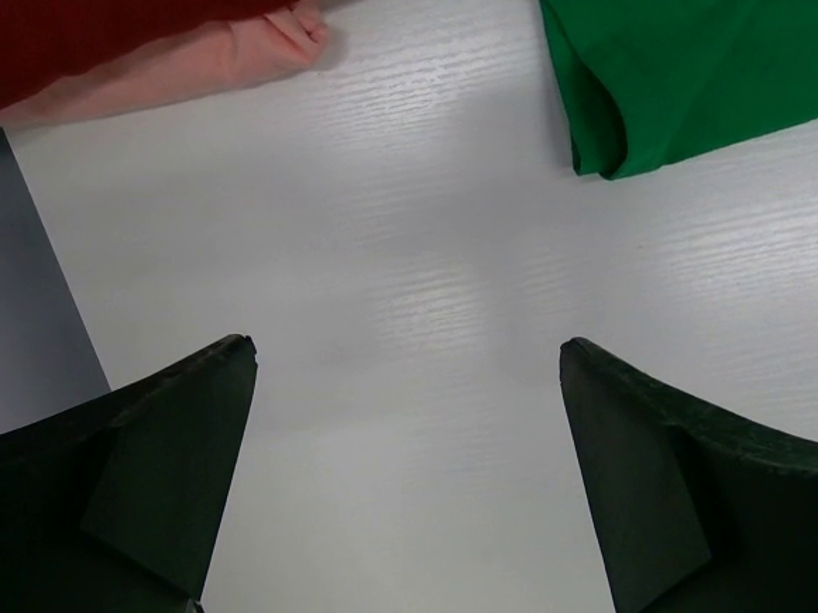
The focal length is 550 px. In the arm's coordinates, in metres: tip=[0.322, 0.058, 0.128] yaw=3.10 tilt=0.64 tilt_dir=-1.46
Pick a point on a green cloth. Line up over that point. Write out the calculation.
Green cloth: pixel (696, 44)
Where the gripper would land: (443, 257)
Offset right in the image: about 0.097 m
Offset up in the image: about 0.088 m
Image right, in the arm's axes = (cos(yaw), sin(yaw)) = (cos(3.10), sin(3.10)) = (-0.999, 0.042)
Image up, in the arm's axes = (-sin(yaw), cos(yaw)) = (-0.042, -0.999)
Move = offset right * image right + offset up * image up = 0.097 * (-0.999, 0.042) + 0.088 * (-0.042, -0.999) = (-0.101, -0.084) m
New position = tip + move = (0.322, 0.058) + (-0.101, -0.084) = (0.221, -0.026) m
Length of the move = sqrt((-0.101)^2 + (-0.084)^2) = 0.131 m
Lined up before moving (within 0.02 m)? 0.131 >= 0.02, so no
